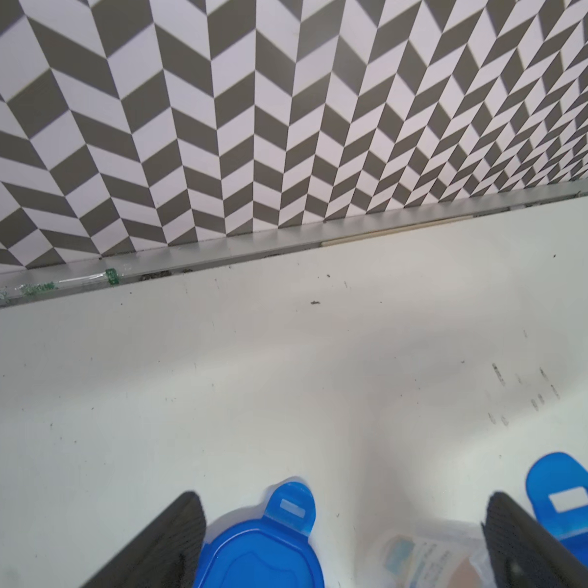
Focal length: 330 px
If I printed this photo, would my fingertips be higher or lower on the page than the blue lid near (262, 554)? In the photo, the fingertips appear higher than the blue lid near (262, 554).
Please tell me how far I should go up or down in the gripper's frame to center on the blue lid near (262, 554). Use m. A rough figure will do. Shift 0.13 metres down.
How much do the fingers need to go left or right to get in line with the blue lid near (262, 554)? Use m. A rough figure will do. 0.04 metres to the left.
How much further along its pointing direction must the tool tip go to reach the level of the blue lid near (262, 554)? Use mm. About 61 millimetres, forward only.
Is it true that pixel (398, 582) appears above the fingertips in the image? No.
